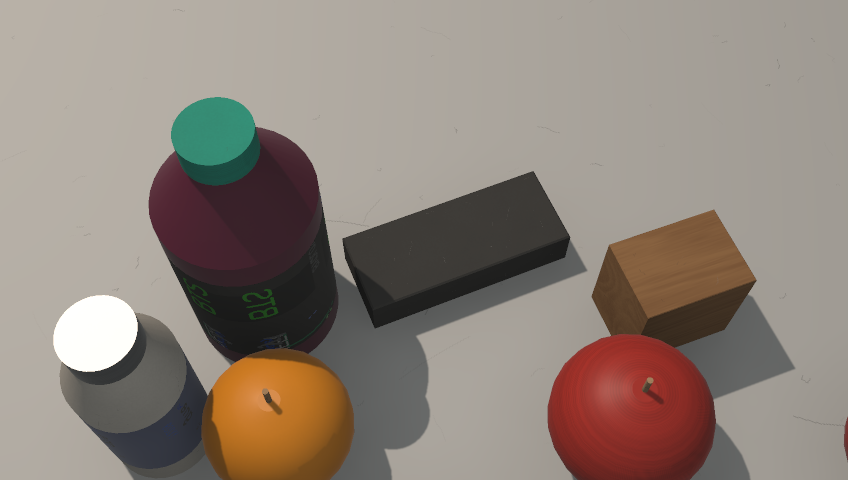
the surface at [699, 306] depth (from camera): 16.6 inches.
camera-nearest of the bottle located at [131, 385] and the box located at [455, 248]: The bottle.
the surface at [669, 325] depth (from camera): 16.9 inches.
